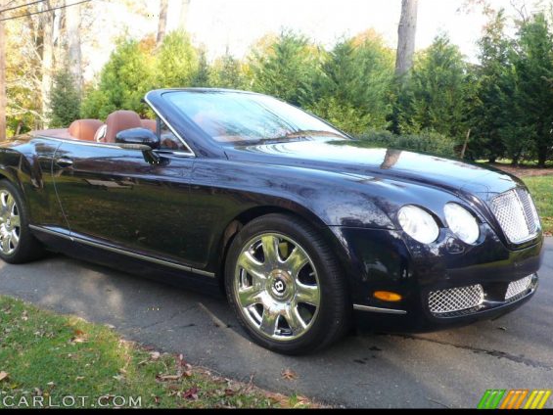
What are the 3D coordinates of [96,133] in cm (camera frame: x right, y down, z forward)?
(-155, -64, 446)

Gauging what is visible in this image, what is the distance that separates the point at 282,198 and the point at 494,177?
126cm

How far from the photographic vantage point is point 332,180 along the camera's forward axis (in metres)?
2.76

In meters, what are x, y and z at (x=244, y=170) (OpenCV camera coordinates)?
(-0.19, -0.21, 3.03)

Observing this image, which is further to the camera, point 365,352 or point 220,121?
point 220,121

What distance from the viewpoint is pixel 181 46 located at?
18698mm

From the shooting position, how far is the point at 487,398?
252cm

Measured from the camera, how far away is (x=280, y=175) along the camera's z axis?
114 inches

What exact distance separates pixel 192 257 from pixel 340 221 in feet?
3.51

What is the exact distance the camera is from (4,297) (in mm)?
3750

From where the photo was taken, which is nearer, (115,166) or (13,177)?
(115,166)

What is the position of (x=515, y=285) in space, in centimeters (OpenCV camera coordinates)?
(130, 42, 288)

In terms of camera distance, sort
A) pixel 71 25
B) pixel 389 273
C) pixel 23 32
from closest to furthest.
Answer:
pixel 389 273, pixel 71 25, pixel 23 32

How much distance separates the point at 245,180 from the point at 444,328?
1325 mm

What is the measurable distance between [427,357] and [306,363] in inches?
26.7

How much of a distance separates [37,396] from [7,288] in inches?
75.0

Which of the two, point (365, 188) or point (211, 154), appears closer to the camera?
point (365, 188)

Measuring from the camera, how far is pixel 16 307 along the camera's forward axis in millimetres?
3505

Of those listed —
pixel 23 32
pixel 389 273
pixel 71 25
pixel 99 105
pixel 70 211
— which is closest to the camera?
pixel 389 273

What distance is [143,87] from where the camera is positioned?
1777 cm

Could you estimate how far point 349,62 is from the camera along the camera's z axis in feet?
44.2

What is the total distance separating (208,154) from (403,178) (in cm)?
120

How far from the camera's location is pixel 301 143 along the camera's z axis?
11.9 ft
